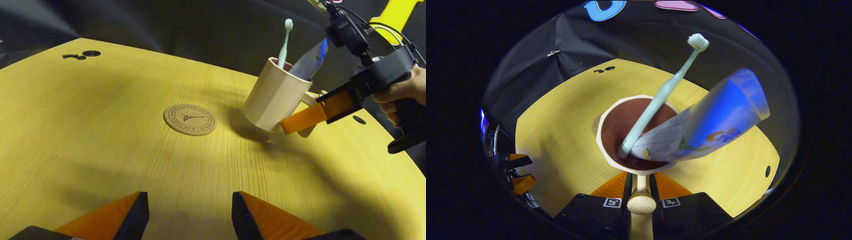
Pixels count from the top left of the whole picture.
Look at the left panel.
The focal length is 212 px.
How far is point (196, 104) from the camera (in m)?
0.408
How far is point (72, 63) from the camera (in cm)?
44.6
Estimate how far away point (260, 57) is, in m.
0.614
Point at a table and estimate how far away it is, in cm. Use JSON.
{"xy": [89, 137], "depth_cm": 26.0}
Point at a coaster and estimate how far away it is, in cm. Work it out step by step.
Location: (189, 119)
Edge pixels: (164, 120), (216, 120)
Size in pixels = 216 - 164 = 52 px
Real size ≈ 9.0 cm
Depth = focal length · real size / size in pixels = 212 · 9.0 / 52 = 36.7 cm
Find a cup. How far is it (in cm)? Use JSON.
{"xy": [272, 95], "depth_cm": 29.0}
